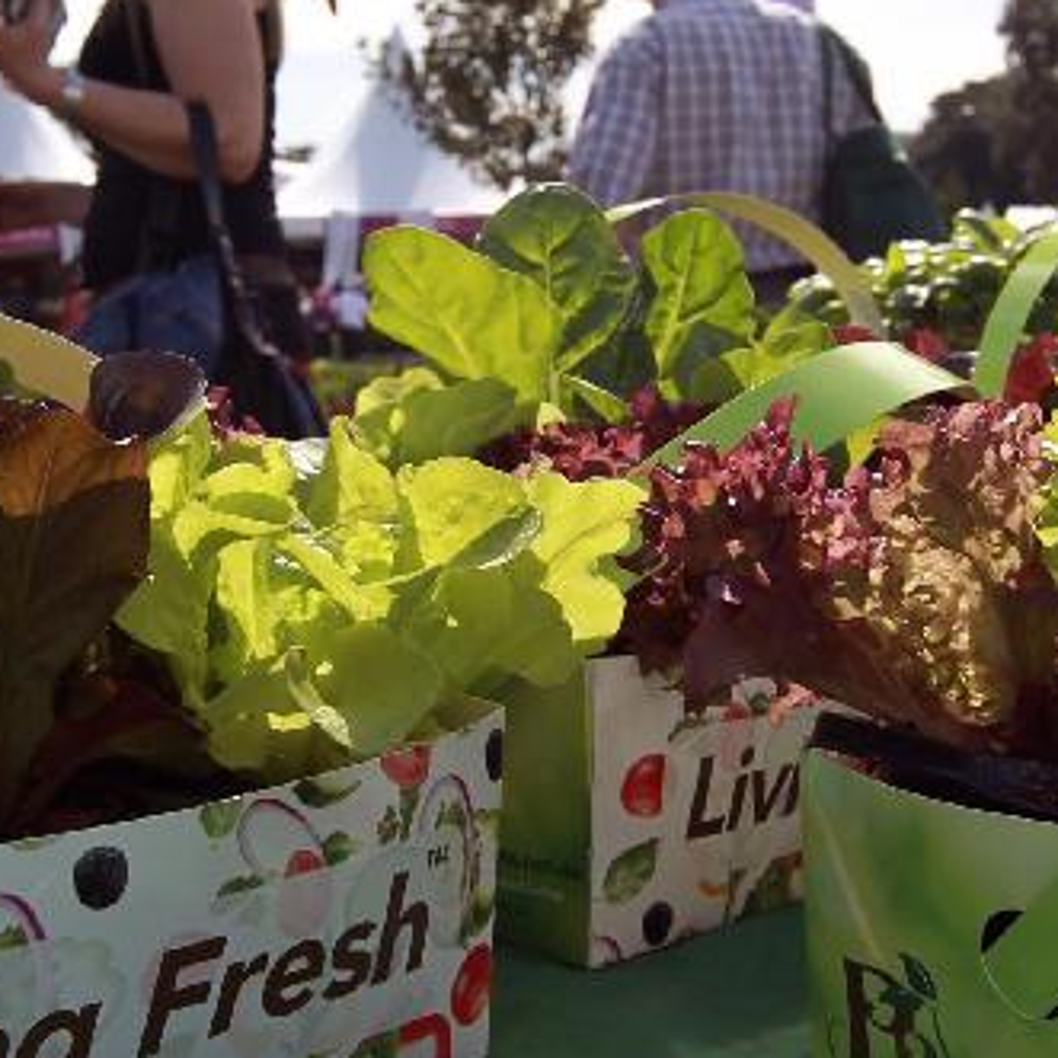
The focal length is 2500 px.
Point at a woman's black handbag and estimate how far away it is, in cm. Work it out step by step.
Position in the image: (241, 318)
Edge pixels: (183, 100), (282, 436)
Size in pixels = sqrt((282 - 183)^2 + (436 - 100)^2) = 350 px
Real size: about 41.9 cm
Depth = focal length * real size / size in pixels = 2500 * 41.9 / 350 = 299.3 cm
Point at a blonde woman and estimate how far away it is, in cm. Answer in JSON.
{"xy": [164, 52], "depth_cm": 300.4}
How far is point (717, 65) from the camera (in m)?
4.15
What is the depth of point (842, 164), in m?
4.33
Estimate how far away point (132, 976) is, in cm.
128.9
